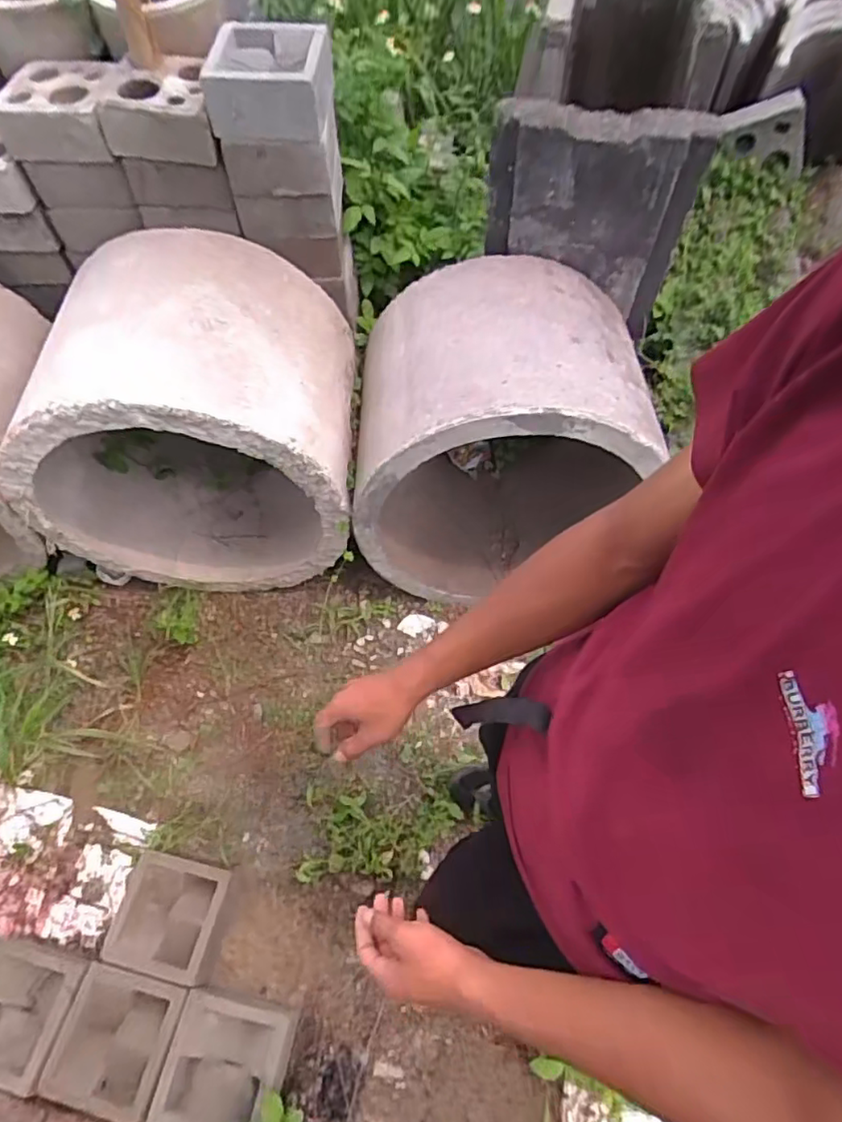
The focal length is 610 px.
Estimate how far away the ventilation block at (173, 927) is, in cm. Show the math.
Opposite edges: (187, 859), (151, 978)
Actual size ~ 25.6 cm
Size in the image = sqrt((187 - 151)**2 + (978 - 859)**2) = 124 px
Distance = focal length * actual size / size in the image = 610 * 25.6 / 124 = 125.9 cm
